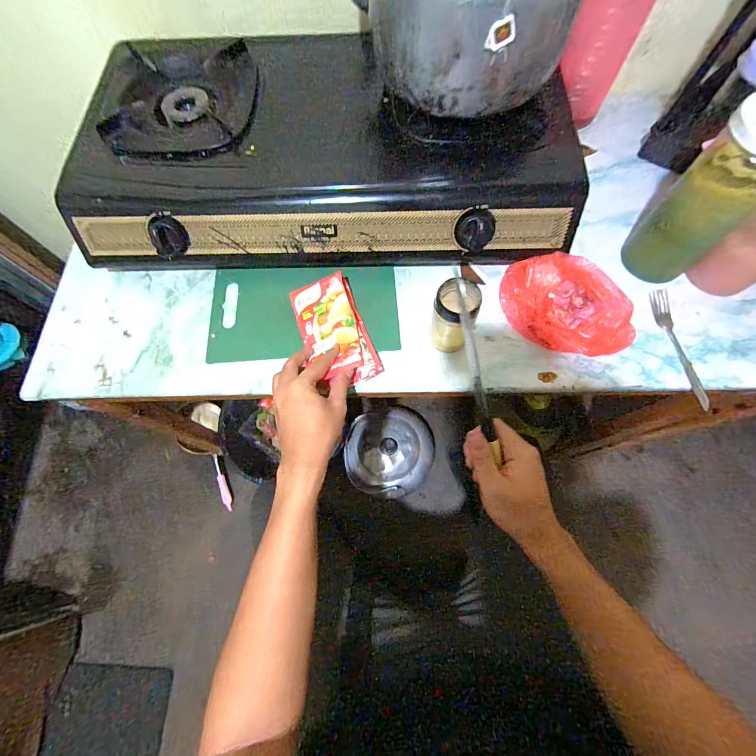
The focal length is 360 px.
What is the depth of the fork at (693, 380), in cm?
49.0
